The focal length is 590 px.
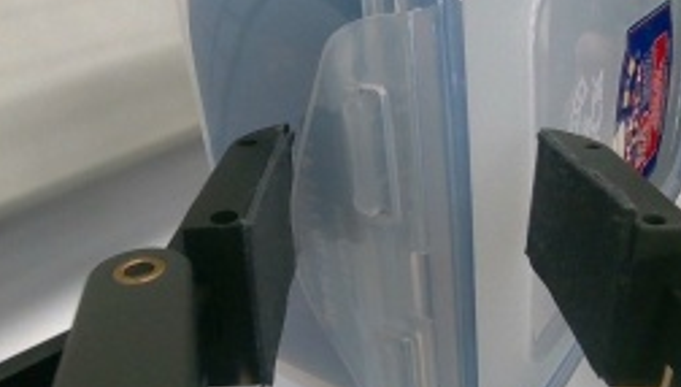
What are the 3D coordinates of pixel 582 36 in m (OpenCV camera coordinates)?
(0.071, -0.046, 0.166)

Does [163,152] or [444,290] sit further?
[163,152]

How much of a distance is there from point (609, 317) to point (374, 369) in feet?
0.243

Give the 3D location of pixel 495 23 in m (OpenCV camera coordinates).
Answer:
(0.032, -0.035, 0.119)

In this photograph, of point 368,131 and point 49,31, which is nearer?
point 368,131

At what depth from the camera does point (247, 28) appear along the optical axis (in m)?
0.138

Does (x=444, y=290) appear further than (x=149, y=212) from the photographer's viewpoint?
No

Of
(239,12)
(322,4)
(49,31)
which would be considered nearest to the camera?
(322,4)

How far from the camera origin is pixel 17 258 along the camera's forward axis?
240 millimetres

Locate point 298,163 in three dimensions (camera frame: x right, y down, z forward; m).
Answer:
(-0.009, -0.007, 0.135)

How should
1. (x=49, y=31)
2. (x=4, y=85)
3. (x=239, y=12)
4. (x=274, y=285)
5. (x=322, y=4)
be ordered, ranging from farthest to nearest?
1. (x=49, y=31)
2. (x=4, y=85)
3. (x=239, y=12)
4. (x=322, y=4)
5. (x=274, y=285)

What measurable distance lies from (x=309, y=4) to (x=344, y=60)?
16mm

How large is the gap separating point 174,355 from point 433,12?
6.7 centimetres

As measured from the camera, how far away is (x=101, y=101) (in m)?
0.285

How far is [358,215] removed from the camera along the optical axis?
125mm

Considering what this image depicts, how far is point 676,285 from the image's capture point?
78 mm

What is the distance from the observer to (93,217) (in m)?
0.263

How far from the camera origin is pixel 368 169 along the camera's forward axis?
4.57 inches

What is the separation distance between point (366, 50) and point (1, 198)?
19.1cm

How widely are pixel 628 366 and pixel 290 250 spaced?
0.061 m

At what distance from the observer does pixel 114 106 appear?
0.936 feet

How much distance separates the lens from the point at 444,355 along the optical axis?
12.7 centimetres

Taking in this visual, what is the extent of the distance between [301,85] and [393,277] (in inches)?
1.85
